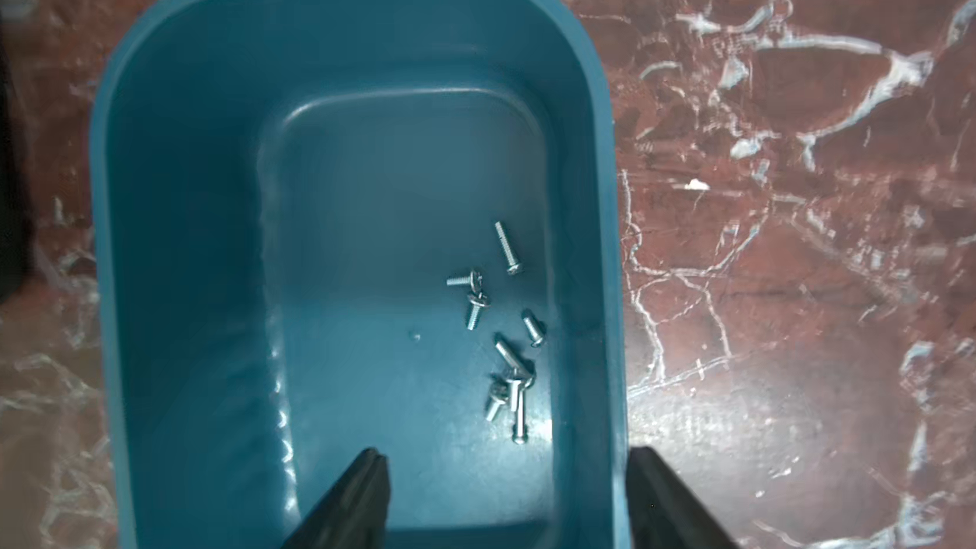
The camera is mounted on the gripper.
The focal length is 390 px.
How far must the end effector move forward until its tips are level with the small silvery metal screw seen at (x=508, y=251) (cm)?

Looks like 9.4 centimetres.

